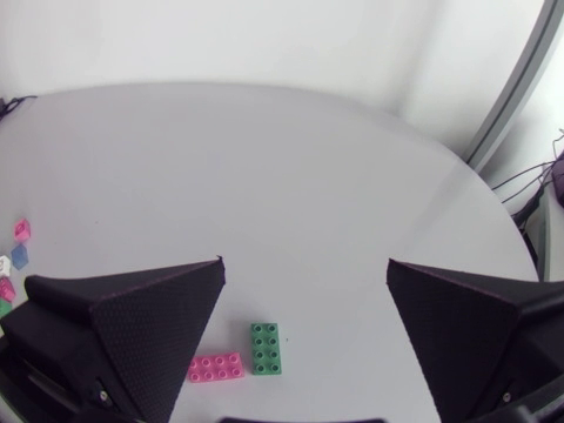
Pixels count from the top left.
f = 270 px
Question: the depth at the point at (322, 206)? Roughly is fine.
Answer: Approx. 44 cm.

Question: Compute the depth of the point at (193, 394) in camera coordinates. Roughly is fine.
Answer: Approx. 25 cm.

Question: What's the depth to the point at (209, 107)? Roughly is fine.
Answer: Approx. 58 cm.

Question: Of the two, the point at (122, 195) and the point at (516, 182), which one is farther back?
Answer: The point at (516, 182).

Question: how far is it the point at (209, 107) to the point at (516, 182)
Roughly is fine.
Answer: Approx. 132 cm.

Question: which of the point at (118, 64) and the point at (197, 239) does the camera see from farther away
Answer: The point at (118, 64).

